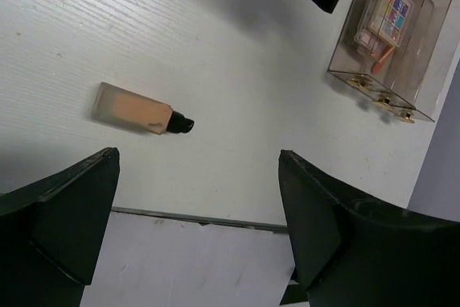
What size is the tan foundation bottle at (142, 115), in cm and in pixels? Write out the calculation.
True size ≈ 10.0 cm
Edges: (95, 99), (189, 131)
Size in the image = √((189 - 95)² + (131 - 99)²) = 99 px
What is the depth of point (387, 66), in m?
0.522
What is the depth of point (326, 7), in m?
0.299
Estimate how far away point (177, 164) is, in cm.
36.9
